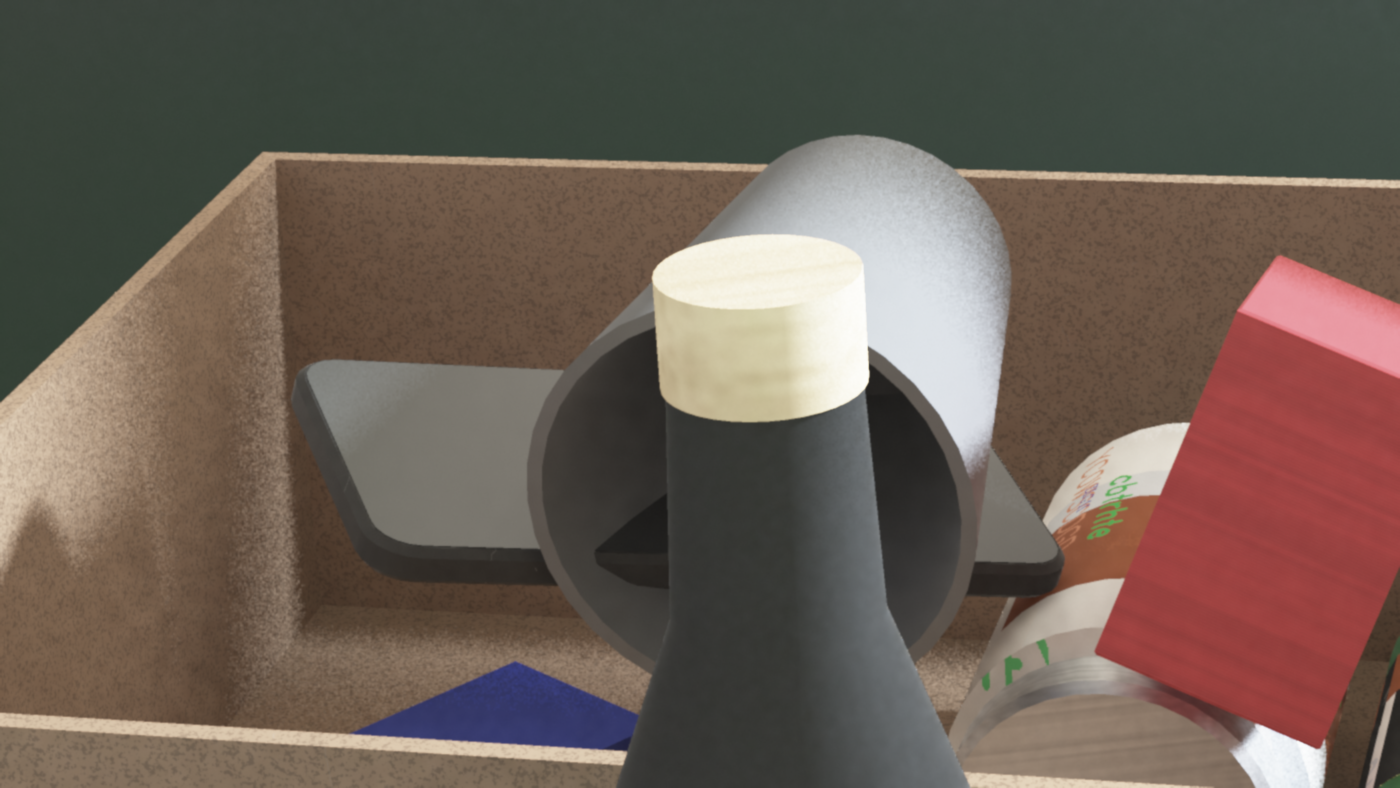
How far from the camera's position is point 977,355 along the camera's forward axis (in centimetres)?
83.0

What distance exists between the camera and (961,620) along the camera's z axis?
1.019 m

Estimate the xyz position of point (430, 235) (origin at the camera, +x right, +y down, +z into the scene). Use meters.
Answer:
(-0.064, -0.038, 1.016)

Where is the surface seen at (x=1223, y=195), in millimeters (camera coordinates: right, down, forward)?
(118, -45, 962)

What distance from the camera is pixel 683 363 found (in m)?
0.603

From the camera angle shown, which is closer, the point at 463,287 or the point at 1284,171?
the point at 463,287

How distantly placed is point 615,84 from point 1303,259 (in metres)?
0.476

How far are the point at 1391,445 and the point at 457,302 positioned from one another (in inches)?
12.62

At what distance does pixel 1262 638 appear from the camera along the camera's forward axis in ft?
2.516

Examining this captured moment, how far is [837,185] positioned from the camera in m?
0.854

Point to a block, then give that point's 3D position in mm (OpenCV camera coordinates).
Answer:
[1275,512], at (103, 21, 764)

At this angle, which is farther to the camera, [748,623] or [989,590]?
[989,590]

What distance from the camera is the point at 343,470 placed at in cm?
83.9

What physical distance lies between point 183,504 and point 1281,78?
54.1 centimetres

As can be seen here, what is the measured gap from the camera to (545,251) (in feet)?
3.314

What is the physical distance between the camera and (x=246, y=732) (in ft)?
2.405

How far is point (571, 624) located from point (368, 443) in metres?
0.202
